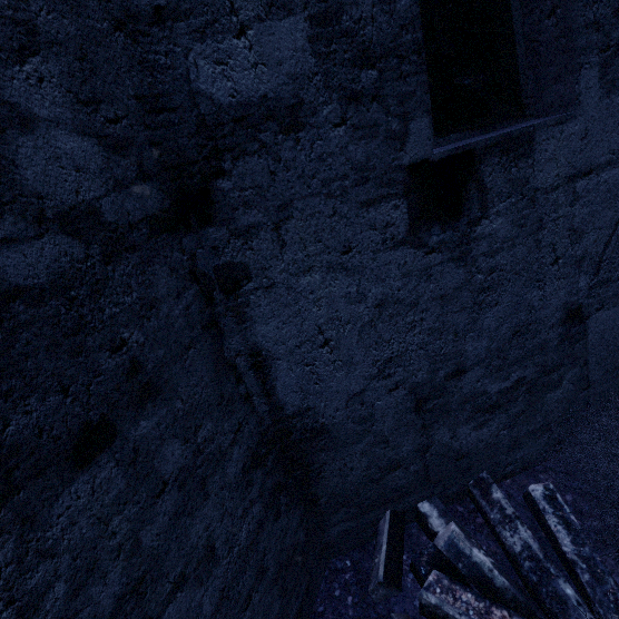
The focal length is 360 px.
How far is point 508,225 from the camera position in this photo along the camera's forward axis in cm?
245

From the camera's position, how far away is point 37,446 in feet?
3.85

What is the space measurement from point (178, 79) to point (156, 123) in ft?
0.79

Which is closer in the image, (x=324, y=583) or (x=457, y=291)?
(x=457, y=291)

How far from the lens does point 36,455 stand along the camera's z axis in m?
1.17

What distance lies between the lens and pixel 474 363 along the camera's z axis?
2748 mm

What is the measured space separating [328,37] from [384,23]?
319mm

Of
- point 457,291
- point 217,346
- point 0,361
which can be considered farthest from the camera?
point 457,291

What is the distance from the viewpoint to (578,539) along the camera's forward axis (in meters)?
2.59

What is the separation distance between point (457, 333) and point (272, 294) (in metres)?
1.39

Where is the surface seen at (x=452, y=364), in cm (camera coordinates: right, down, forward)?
(105, 40, 270)

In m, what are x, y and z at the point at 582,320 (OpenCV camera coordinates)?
(2.13, 0.07, 2.90)

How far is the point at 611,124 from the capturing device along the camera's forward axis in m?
2.41

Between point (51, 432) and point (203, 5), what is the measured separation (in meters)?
1.96

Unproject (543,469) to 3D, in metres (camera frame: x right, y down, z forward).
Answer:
(2.03, 1.38, 3.27)

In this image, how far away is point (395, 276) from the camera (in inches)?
92.1

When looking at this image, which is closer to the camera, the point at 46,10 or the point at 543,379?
the point at 46,10

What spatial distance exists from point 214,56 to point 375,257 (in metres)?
1.40

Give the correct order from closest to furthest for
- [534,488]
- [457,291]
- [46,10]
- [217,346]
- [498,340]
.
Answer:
[46,10]
[217,346]
[457,291]
[498,340]
[534,488]

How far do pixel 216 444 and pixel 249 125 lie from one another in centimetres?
174

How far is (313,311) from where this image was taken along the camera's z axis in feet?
7.42

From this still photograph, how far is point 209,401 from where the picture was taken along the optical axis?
1.95 metres

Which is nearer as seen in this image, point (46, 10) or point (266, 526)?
point (46, 10)
